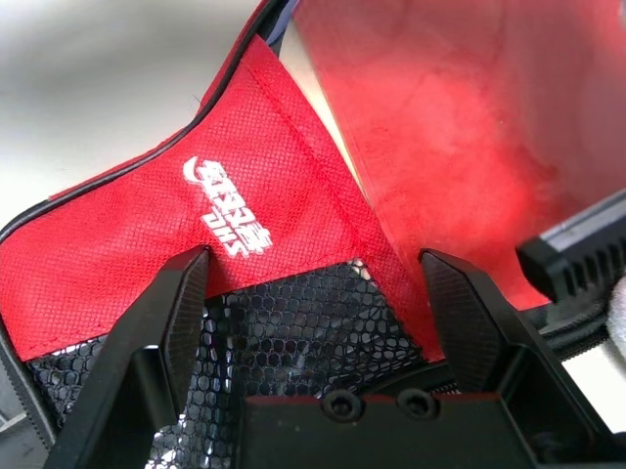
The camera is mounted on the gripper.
Input: What's the length of the vector from the ping-pong paddle at (460,117) to pixel (30,40)?
Output: About 18.2 cm, straight-line.
Input: how far away is the ping-pong paddle at (460,117) from the camera in this shot
Output: Around 15.9 cm.
Input: Not the pixel distance, the real one: how far is pixel (327,60) from pixel (521,152)?
Output: Roughly 8.9 cm.
